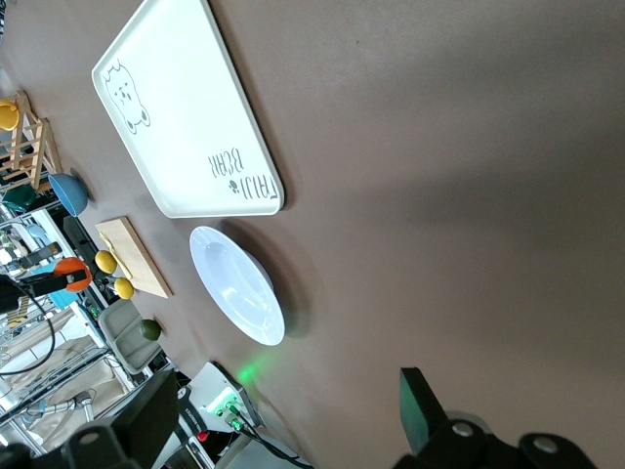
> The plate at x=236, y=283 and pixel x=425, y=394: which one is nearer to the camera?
pixel x=425, y=394
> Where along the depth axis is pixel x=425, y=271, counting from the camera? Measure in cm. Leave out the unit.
34.4
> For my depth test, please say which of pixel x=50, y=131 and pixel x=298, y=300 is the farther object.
pixel x=50, y=131
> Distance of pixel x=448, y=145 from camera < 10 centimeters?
no
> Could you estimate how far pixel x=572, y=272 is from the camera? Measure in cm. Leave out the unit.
25.3
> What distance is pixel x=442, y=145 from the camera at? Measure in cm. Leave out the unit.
27.3
